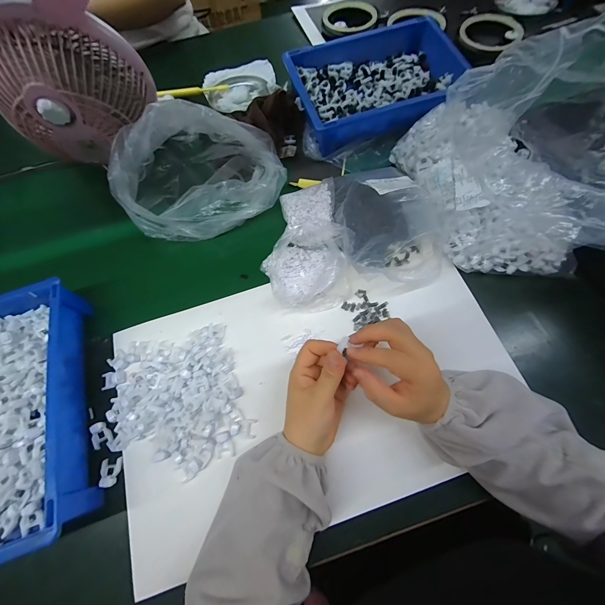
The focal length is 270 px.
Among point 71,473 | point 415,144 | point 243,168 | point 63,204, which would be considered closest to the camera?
point 71,473

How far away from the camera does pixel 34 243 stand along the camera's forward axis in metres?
0.589

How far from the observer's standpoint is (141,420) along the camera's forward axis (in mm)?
337

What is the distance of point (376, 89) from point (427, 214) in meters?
0.316

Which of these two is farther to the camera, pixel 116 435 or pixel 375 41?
pixel 375 41

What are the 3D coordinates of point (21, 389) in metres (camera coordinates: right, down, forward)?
(-0.350, 0.108, 0.340)

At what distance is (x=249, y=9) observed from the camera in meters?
1.757

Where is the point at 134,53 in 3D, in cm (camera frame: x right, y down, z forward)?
(-25.1, -37.2, 40.9)

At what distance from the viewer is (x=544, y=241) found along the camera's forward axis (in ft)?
1.174

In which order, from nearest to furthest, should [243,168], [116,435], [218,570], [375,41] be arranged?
[218,570] < [116,435] < [243,168] < [375,41]

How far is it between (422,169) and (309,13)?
0.615 metres

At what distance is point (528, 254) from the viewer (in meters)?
0.371

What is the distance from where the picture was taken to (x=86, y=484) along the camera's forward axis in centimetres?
31.0

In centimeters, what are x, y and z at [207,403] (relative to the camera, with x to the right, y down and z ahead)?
(-11.8, 12.5, 33.9)

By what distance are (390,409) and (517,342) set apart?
0.235 m

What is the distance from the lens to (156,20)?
0.668 m

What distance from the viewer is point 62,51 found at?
1.130 feet

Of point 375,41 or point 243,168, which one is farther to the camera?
point 375,41

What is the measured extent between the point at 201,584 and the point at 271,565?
0.237 ft

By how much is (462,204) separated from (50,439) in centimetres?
56.1

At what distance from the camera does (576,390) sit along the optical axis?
343 millimetres

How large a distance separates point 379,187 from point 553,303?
298mm

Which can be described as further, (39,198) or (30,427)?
(39,198)
